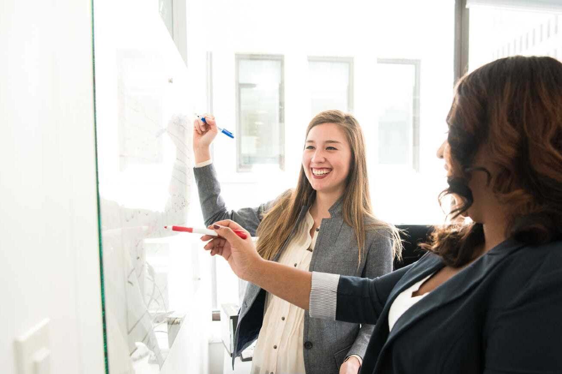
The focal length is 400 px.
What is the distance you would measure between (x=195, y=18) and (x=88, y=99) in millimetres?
1776

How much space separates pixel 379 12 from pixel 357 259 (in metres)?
2.10

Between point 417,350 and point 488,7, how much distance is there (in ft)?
9.09

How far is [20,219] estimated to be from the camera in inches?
14.4

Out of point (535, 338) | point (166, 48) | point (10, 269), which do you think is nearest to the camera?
point (10, 269)

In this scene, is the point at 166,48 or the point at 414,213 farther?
the point at 414,213

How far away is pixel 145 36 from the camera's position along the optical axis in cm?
79

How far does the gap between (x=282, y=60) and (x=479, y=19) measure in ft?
4.88

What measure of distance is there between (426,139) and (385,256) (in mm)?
1874

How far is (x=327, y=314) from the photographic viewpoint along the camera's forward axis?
107 cm

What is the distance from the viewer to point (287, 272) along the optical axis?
1102 mm

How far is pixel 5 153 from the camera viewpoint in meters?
0.34

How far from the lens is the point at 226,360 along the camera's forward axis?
1936mm

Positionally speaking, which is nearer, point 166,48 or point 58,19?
point 58,19

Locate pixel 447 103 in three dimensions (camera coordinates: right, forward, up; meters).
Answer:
(1.25, 3.02, 0.63)

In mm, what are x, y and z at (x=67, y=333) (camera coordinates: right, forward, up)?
(-237, 449, -163)

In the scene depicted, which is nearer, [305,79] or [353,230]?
[353,230]

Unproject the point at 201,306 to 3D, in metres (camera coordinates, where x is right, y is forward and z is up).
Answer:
(-0.36, 1.86, -0.55)

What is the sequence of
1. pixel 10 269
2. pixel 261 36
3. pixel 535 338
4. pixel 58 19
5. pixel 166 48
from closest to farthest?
pixel 10 269 < pixel 58 19 < pixel 535 338 < pixel 166 48 < pixel 261 36

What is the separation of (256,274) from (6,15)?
0.84 metres

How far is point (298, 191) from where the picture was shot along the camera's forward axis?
1636mm

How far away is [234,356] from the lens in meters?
1.54

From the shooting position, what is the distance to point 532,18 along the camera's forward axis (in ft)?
9.61
